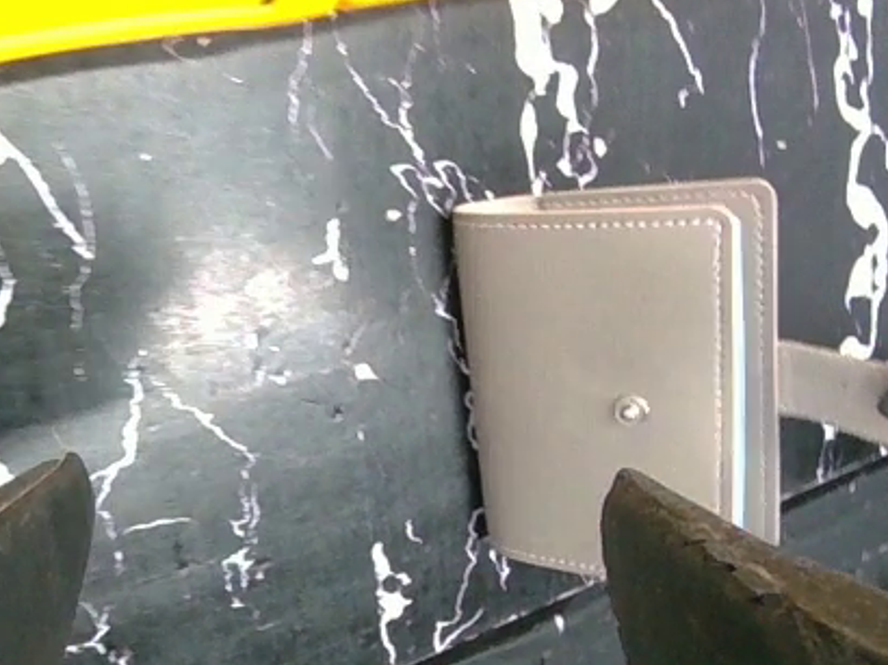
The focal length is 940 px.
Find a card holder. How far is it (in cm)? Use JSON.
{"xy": [616, 278], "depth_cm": 23.3}
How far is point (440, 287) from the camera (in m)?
0.262
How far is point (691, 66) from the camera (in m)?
0.286
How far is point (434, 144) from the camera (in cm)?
25.0
